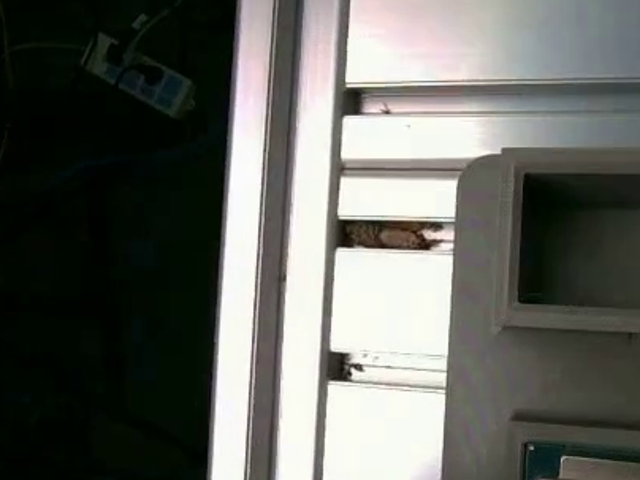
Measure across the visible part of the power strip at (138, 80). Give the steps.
Physical size ≈ 6.6 cm
Endpoints: (131, 94), (150, 59)
Size in the image = √((150 − 131)² + (94 − 59)²) = 40 px
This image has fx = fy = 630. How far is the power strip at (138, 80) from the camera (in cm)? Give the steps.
Distance = focal length × physical size ÷ size in the image = 630 × 6.6 ÷ 40 = 104.0 cm
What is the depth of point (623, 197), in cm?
15.2
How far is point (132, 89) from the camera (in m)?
1.041
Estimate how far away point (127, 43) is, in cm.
105.2
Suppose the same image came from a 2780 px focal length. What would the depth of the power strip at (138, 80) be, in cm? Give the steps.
Distance = focal length × physical size ÷ size in the image = 2780 × 6.6 ÷ 40 = 458.7 cm
